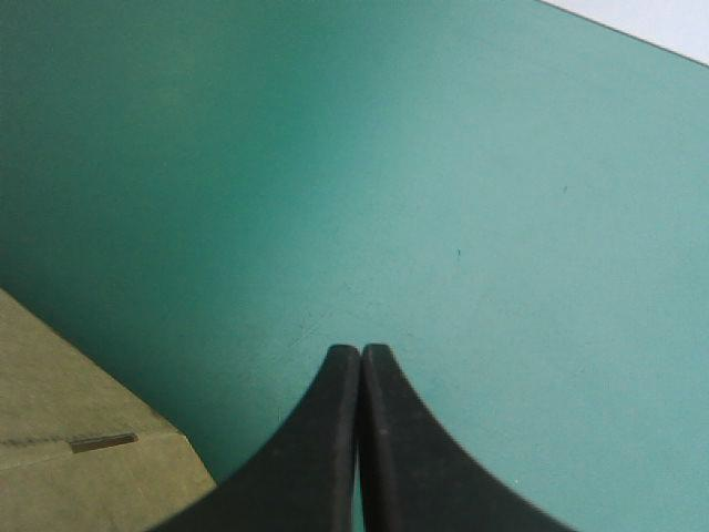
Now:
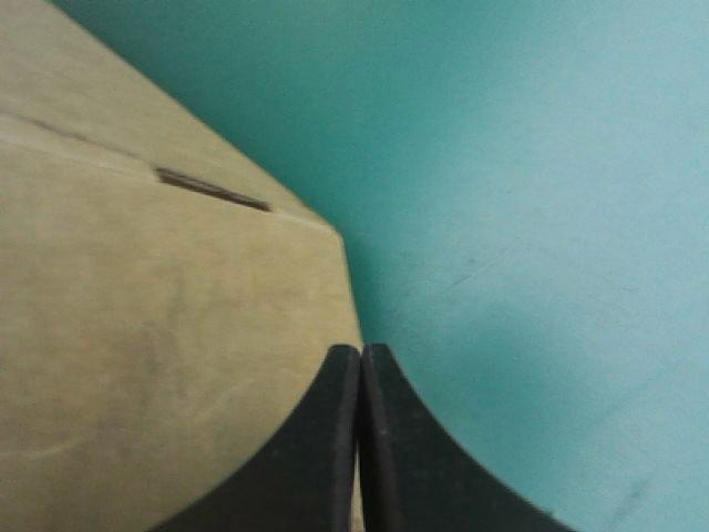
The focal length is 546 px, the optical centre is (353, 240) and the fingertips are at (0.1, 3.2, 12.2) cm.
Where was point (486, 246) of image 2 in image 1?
[311, 314]
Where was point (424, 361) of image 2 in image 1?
[269, 411]
